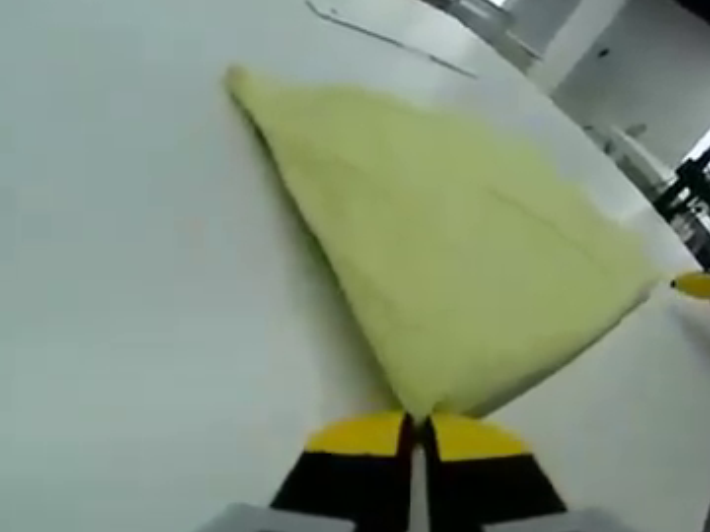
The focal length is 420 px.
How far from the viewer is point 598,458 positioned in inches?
6.29

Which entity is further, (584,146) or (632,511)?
(584,146)

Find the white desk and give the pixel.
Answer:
[20, 229]

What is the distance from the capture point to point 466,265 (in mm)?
202

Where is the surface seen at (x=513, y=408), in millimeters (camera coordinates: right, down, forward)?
(65, 62, 160)

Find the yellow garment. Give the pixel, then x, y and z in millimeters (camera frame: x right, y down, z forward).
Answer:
(434, 239), at (40, -13, 203)

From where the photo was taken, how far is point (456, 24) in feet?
3.356

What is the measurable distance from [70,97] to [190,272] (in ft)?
0.379

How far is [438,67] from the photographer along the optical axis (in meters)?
0.492

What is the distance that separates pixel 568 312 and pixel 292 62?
0.263m

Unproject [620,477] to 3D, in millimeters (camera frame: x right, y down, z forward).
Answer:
(127, 111, 156)

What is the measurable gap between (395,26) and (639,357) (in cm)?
55.7

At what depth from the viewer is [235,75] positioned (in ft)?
0.747

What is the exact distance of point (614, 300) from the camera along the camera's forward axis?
0.276 meters

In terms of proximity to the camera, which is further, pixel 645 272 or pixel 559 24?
pixel 559 24

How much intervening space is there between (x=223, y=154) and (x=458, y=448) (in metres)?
0.155

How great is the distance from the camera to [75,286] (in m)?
0.108

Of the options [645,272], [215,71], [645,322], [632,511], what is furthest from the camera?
[645,272]

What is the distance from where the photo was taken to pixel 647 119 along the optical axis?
12.261 feet
